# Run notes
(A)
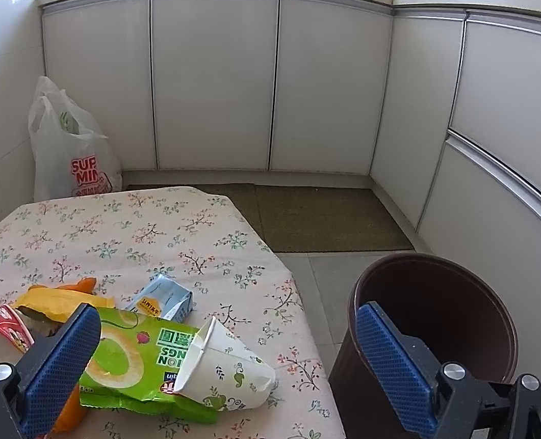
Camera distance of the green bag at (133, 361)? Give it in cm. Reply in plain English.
25.1cm from the camera.
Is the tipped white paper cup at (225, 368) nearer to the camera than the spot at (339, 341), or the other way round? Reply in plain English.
That would be the tipped white paper cup at (225, 368).
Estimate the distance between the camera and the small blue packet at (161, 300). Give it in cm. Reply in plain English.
It's 34.2cm away.
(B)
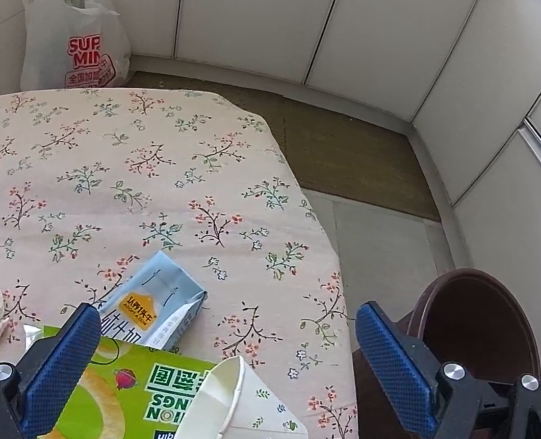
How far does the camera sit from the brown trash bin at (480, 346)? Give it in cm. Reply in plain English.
About 36.5cm.
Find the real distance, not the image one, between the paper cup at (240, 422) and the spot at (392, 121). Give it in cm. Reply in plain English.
My estimate is 109.0cm.
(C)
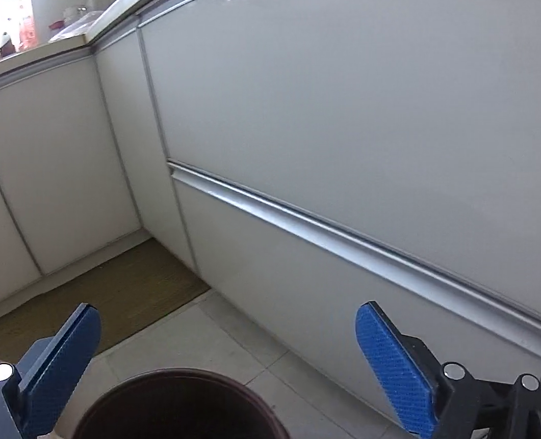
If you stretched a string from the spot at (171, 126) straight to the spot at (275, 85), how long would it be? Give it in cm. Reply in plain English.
Around 30.5cm.
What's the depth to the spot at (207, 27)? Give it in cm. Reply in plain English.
36.7cm, roughly.
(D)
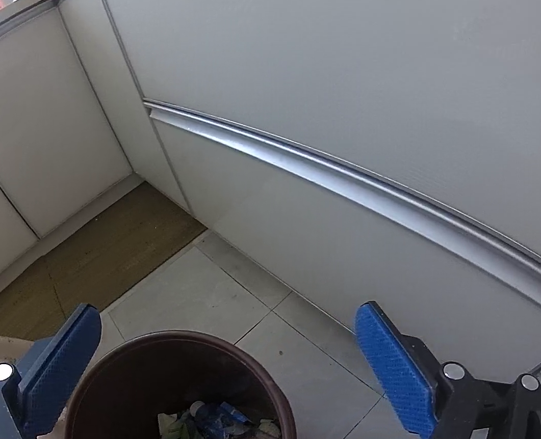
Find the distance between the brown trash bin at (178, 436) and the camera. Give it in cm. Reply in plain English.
Looks like 40.3cm.
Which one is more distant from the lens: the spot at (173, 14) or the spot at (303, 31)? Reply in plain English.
I think the spot at (173, 14).
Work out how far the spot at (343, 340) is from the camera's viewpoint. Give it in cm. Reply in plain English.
About 57.9cm.
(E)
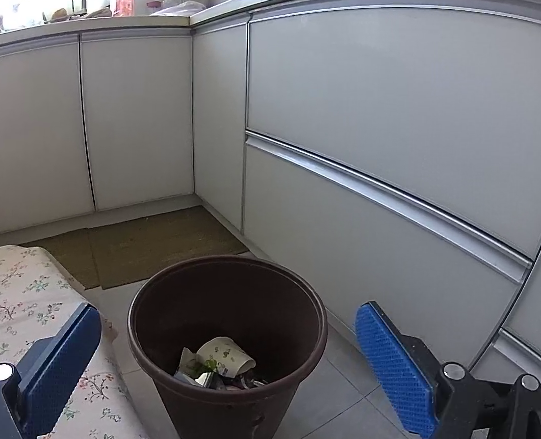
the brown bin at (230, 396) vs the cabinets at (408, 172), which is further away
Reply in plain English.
Probably the cabinets.
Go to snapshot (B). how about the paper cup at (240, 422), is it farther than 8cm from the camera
yep
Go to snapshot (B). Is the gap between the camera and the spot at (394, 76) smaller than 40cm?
nope
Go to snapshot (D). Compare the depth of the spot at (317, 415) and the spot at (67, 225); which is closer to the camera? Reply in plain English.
Closer: the spot at (317, 415)
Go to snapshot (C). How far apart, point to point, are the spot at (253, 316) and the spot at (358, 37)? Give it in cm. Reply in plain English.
approx 57.2cm
